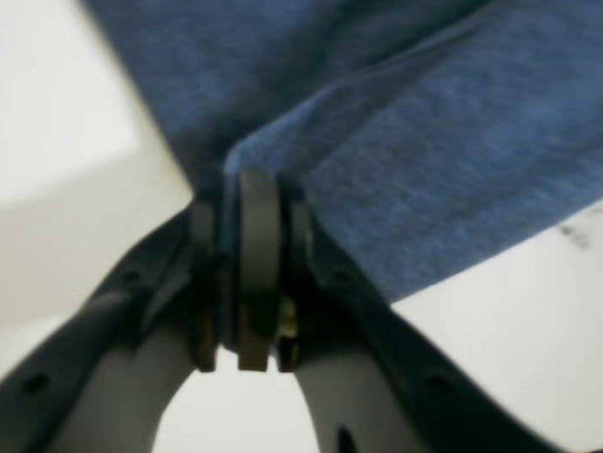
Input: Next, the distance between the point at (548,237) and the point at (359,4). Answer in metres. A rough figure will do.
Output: They're about 0.12 metres apart.
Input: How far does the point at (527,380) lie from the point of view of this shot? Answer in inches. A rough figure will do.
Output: About 8 inches from the camera.
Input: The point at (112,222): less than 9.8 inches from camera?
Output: yes
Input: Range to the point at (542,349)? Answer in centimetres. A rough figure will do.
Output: It's 20 centimetres away.
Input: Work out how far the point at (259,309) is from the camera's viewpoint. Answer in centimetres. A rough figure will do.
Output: Maybe 9 centimetres.
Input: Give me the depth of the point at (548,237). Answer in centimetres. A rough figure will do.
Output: Close to 19 centimetres.
